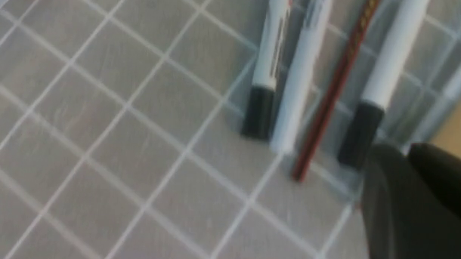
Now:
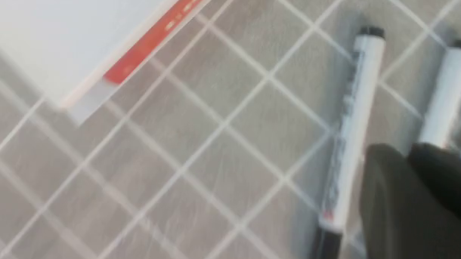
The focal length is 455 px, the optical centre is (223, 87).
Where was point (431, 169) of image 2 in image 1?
on the gripper
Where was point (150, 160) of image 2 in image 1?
[40, 57]
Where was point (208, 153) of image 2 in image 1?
[95, 44]
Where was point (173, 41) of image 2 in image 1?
out of view
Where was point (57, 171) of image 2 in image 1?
out of view
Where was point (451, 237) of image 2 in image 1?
on the gripper
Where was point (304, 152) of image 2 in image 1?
[182, 32]
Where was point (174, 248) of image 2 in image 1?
[64, 135]
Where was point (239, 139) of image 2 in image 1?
[123, 28]
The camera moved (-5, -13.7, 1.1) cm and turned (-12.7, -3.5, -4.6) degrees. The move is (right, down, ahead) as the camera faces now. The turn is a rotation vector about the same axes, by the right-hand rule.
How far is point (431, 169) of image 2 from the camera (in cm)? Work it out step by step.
Match in image 1: it moves with the camera, so can't triangulate
Depth ≈ 9.6 cm
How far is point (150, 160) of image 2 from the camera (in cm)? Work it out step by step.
Match in image 1: (40, 57)
Lens distortion: small
Corrected for the turn = (40, 57) rotated by (12.7, 3.5, 4.6) degrees = (72, -60)
Parallax in y = -60 - 160 = -220 px
Pixels from centre = -60 - 87 = -147 px
Depth = (focal length × move down - pixels from centre × move ahead) / parallax = (455 × (-13.7) - (-147) × 1.1) / (-220) = (-6233.5 - (-161.7)) / (-220) = -6071.8 / (-220) = 27.6 cm
